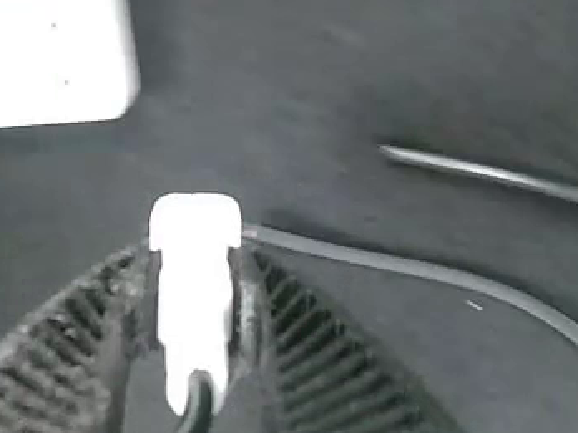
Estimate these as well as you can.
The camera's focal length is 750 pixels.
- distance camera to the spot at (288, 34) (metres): 0.17
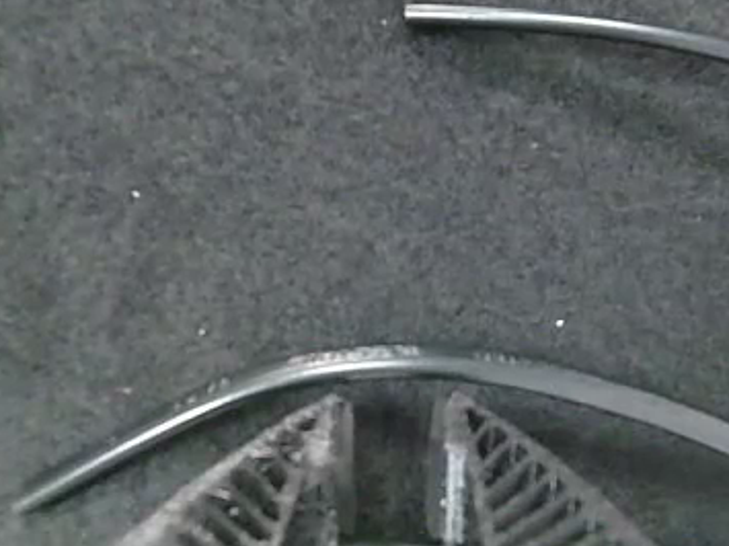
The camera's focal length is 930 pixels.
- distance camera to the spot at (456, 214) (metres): 0.14
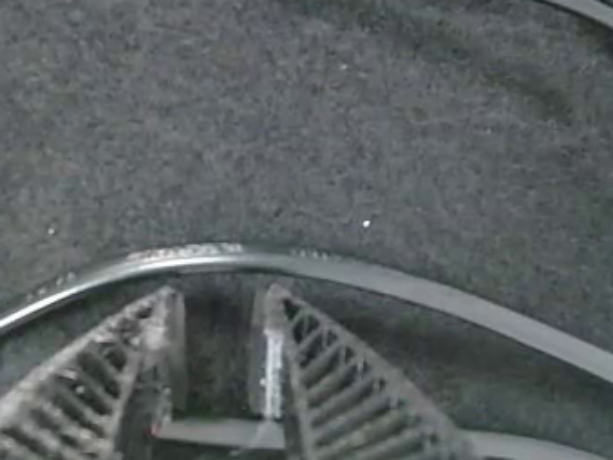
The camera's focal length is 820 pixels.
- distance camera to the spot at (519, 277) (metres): 0.15
